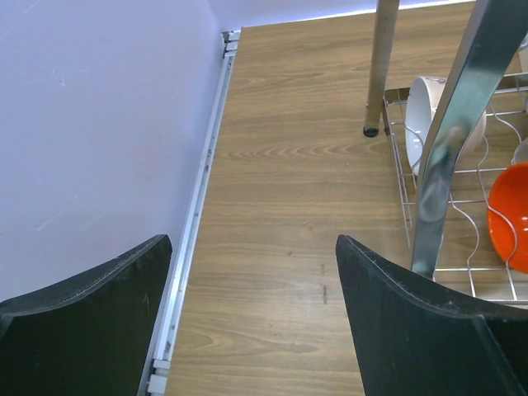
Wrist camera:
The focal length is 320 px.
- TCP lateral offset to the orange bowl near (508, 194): Right: 27.9 cm
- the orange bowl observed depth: 35.8 cm
